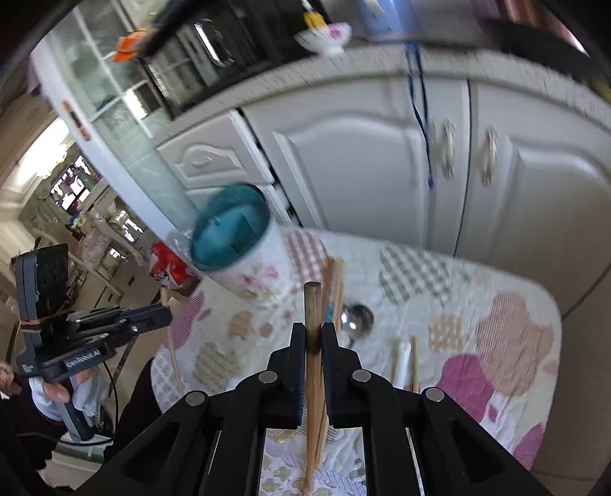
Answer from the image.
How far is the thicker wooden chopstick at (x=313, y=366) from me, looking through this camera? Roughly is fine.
~0.12 meters

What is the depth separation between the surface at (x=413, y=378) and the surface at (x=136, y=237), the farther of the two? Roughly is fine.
~1.72 meters

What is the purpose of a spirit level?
A spirit level is used to check whether a surface is horizontal or vertical.

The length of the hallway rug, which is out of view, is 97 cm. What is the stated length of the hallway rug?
The stated length of the hallway rug is 97 cm.

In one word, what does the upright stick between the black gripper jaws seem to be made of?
Wood

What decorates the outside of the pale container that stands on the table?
It is decorated with a pink floral design.

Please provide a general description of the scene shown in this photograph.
The photograph shows a kitchen with pale cabinets beneath a countertop and a cloth-covered table in front of them. A black gripper in the foreground holds a slender wooden stick upright, near a container, a spoon and other sticks. At the left, part of a person is visible near a second black gripper device.

